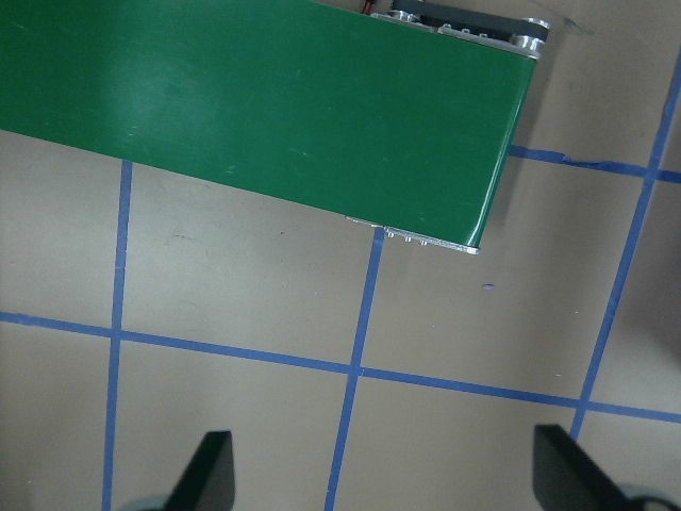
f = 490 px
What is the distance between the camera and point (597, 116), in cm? 44.5 centimetres
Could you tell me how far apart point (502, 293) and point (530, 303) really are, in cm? 3.0 centimetres
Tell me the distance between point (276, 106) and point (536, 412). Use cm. 40.0 centimetres
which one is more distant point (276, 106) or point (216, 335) point (216, 335)
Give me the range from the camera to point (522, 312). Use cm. 48.8 centimetres
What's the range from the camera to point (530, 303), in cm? 48.6 centimetres
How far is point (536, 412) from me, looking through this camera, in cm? 51.3 centimetres
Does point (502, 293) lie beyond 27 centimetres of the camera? yes
